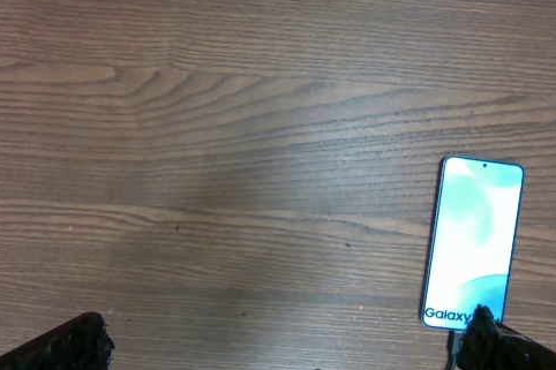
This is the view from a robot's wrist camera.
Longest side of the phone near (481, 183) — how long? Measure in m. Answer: Looks like 0.16 metres.
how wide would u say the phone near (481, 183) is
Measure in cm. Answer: Roughly 8 centimetres.
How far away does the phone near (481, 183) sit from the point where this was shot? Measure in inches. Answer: Close to 13 inches.
